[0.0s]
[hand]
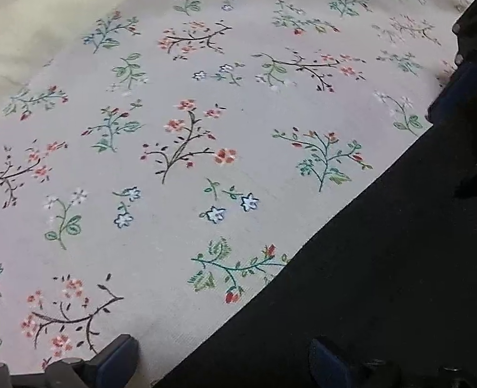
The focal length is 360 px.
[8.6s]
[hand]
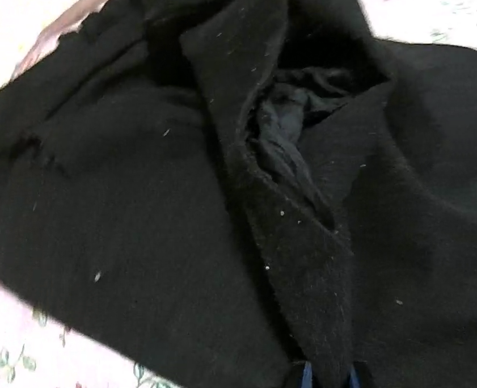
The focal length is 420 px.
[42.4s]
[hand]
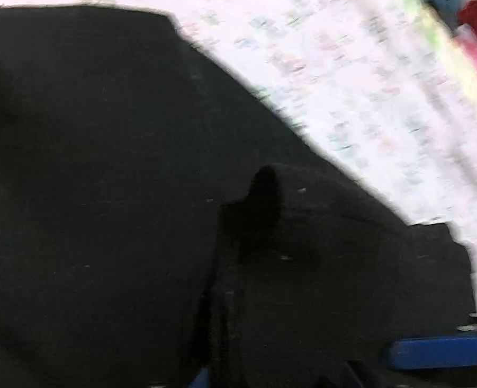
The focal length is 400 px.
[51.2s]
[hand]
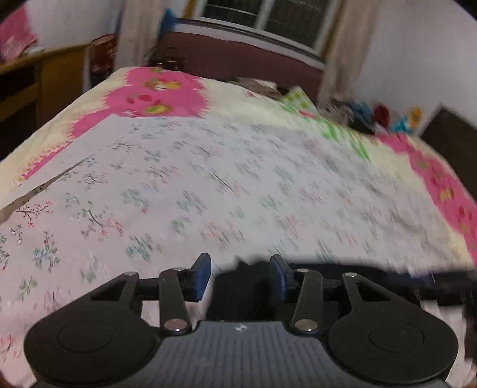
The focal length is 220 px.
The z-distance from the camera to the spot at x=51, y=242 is 17.4 centimetres.
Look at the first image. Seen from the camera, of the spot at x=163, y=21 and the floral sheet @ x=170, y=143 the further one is the spot at x=163, y=21.
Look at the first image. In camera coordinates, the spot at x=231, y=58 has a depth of 23.1 centimetres.
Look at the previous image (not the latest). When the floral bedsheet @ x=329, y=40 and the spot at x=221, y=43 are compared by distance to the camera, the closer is the spot at x=221, y=43.
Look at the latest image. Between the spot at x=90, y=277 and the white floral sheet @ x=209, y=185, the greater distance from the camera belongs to the white floral sheet @ x=209, y=185.
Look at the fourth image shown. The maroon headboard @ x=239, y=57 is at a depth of 156.4 centimetres.
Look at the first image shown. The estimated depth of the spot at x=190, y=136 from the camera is 19.4 centimetres.
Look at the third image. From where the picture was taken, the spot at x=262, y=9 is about 31.9 centimetres away.
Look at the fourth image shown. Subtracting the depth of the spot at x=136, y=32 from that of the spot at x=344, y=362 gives -113.8 centimetres.
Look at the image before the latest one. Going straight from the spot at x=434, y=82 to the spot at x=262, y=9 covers 36.1 centimetres.
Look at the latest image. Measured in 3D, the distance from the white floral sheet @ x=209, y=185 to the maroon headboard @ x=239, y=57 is 173.4 centimetres.
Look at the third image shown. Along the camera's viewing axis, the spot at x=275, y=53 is 29.5 centimetres out.
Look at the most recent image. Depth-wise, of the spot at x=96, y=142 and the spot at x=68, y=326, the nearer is the spot at x=68, y=326.
